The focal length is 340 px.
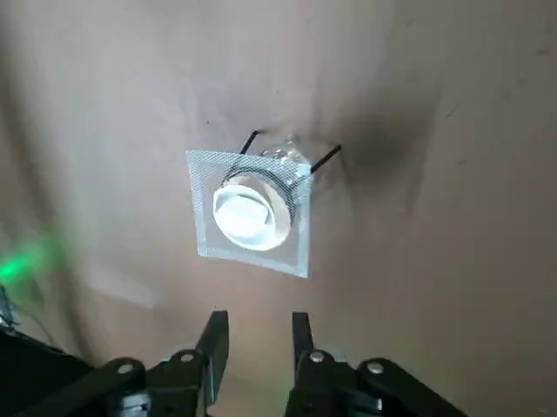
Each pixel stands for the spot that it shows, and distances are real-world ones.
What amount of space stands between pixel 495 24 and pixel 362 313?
0.391m

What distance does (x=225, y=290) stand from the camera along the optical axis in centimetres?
59.0

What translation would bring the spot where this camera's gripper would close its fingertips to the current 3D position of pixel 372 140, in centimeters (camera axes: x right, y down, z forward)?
(11.5, -13.5, 23.0)

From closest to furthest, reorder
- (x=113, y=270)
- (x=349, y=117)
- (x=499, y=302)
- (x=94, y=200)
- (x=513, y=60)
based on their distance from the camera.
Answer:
(x=513, y=60)
(x=349, y=117)
(x=499, y=302)
(x=94, y=200)
(x=113, y=270)

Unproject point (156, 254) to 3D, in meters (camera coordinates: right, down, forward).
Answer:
(-0.223, 0.080, 0.609)

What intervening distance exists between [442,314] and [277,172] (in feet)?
1.080

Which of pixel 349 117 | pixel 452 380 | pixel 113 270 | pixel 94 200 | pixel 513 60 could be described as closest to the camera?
pixel 513 60

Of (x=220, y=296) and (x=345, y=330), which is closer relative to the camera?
(x=345, y=330)

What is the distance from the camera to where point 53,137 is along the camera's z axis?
56.2 centimetres

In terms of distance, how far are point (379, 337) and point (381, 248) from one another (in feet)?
0.537

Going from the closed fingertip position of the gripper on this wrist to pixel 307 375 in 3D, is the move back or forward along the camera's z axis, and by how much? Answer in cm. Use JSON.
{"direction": "back", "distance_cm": 5.8}

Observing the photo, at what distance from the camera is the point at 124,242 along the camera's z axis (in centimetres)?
62.4

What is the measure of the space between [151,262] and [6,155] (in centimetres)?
34.0

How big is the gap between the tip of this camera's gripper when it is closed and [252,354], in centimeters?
54.5

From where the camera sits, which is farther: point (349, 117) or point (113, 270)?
point (113, 270)

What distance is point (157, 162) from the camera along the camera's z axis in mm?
510

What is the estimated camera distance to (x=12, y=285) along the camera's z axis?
858mm

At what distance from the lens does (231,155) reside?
12.24 inches

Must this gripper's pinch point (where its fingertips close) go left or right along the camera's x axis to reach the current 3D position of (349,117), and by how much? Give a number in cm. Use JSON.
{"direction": "right", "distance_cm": 8.8}

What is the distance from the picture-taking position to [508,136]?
33.8cm

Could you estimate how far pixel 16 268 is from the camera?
2.663 ft

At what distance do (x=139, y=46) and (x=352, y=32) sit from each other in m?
0.272

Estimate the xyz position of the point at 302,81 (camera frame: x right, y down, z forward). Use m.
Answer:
(0.026, -0.147, 0.382)

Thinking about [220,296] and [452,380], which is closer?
[452,380]

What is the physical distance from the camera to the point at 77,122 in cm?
52.9

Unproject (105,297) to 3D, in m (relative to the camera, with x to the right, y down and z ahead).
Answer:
(-0.381, 0.192, 0.733)
